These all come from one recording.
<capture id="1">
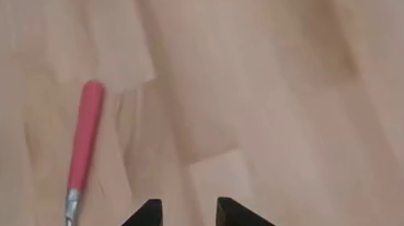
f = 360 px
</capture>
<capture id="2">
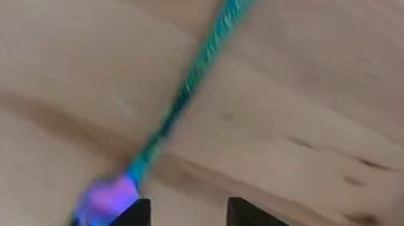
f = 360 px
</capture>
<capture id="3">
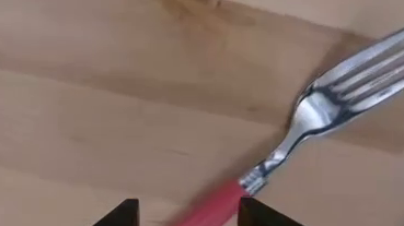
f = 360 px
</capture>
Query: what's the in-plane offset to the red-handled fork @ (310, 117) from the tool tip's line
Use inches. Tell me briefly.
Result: Roughly 2.1 inches to the right and 0.6 inches up.
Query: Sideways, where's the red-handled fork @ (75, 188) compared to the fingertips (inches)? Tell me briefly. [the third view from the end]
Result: About 3.2 inches to the left, I think.
